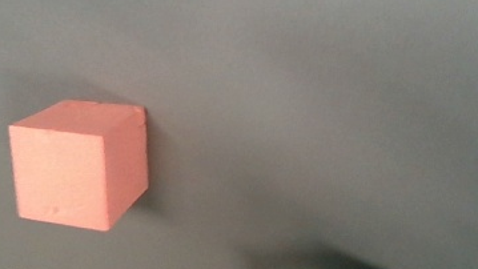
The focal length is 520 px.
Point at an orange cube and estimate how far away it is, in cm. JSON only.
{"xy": [79, 167], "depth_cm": 29.2}
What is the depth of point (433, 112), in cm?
29.6
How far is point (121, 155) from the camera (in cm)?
31.1
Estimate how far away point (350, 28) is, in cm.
29.3
